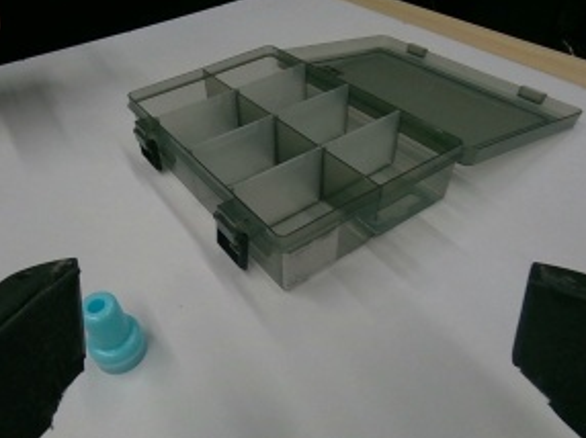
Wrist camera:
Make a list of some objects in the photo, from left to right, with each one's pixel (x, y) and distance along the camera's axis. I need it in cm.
- blue plastic cap: [115, 338]; 20.1 cm
- clear gray compartment box: [300, 156]; 25.3 cm

